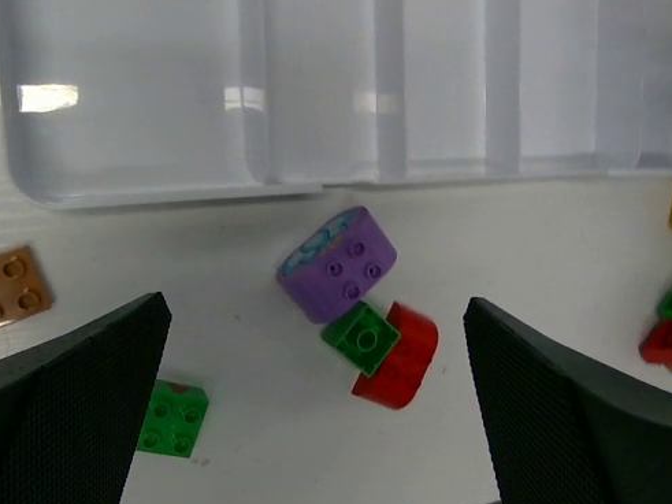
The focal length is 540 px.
Suppose the image is mirrored top-to-bottom; is the small green block at (173, 419) then positioned lower in it than the loose purple brick at (340, 267)?
no
Suppose the camera faces due south. Is the small green block at (173, 419) on the east or west side of the loose purple brick at (340, 267)?
east
Suppose someone pokes the small green block at (173, 419) so it slides right in the picture; does it go toward the centre or away from the centre of the frame?
toward the centre
